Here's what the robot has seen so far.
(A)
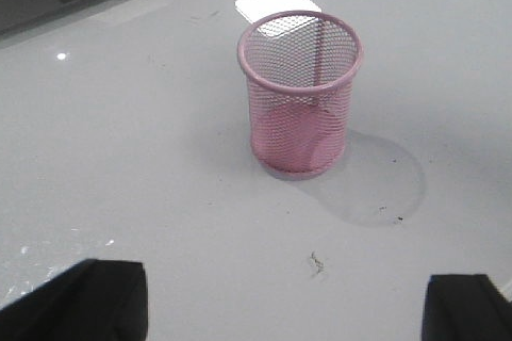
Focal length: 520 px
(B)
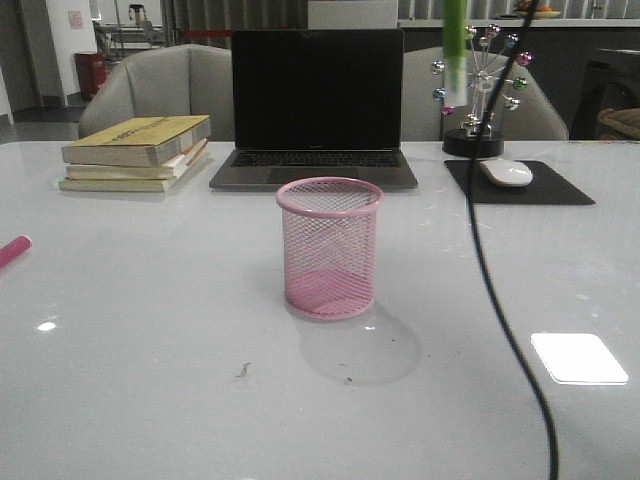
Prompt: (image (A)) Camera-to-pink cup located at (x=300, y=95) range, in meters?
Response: About 0.342 metres.

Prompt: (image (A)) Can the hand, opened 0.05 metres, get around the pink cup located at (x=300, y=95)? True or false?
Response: False.

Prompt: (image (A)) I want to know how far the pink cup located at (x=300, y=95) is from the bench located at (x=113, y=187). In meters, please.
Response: About 0.176 metres.

